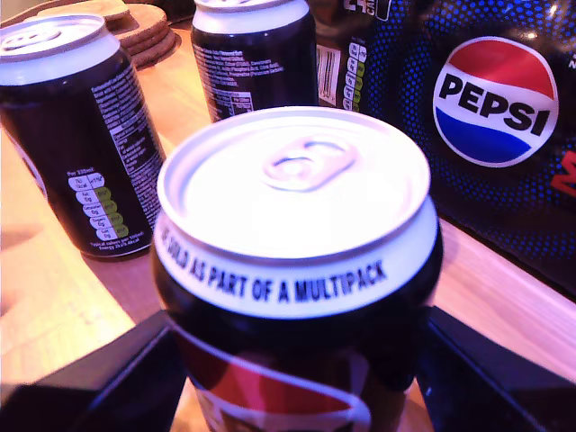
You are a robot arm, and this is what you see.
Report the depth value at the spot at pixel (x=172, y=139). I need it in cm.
The camera is separated from the spot at pixel (x=172, y=139) by 33.1cm.

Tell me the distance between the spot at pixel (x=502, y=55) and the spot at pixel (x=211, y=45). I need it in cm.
distance from the spot at pixel (x=502, y=55) to the spot at pixel (x=211, y=45) is roughly 13.1cm

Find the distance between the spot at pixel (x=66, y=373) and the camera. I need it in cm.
The spot at pixel (x=66, y=373) sits 8.2cm from the camera.

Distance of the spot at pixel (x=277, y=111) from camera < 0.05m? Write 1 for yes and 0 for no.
0

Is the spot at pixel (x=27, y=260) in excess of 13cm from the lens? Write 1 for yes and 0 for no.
1

